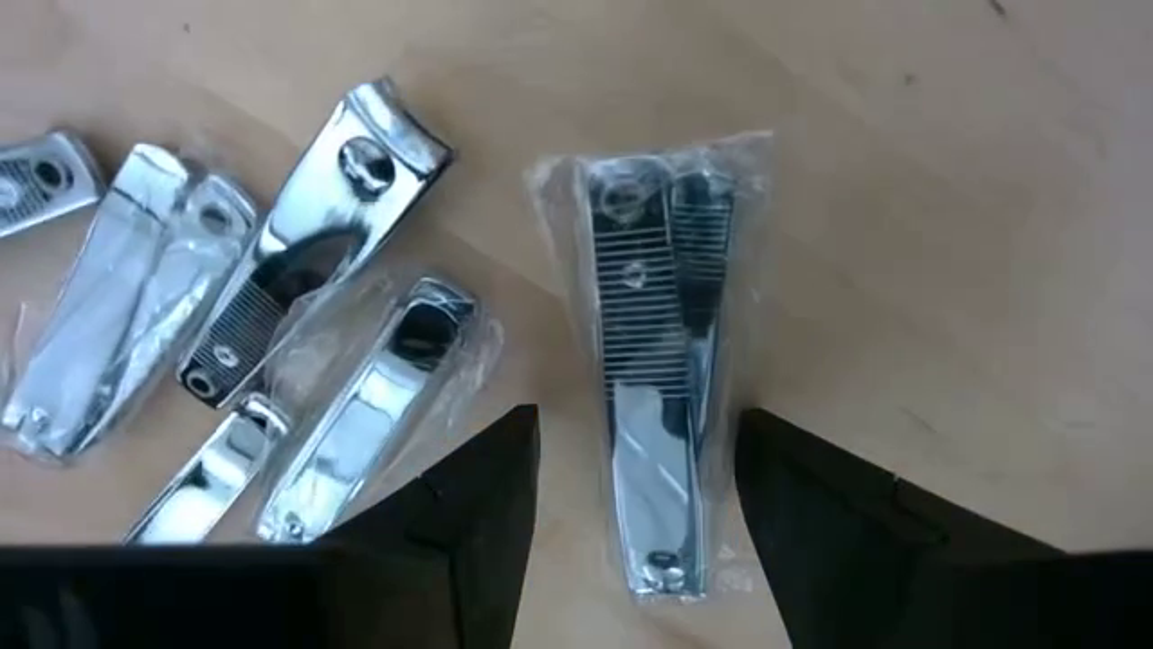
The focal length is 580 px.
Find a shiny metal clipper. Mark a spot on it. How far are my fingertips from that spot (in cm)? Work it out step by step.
Where the fingertips would meet: pixel (635, 426), depth: about 10.9 cm
Shiny metal clipper: pixel (173, 219), depth: about 8.6 cm
Ahead = object depth - fingertip depth = 8.6 - 10.9 = -2.3 cm
Right of the fingertips: about -7.1 cm
Down from the fingertips: about -3.5 cm
Distance = sqrt(ahead^2 + right^2 + down^2) = sqrt((-2.3)^2 + (-7.1)^2 + (-3.5)^2) = 8.2 cm
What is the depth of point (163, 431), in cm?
10.7
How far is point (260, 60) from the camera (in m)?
0.074
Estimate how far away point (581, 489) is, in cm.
10.5
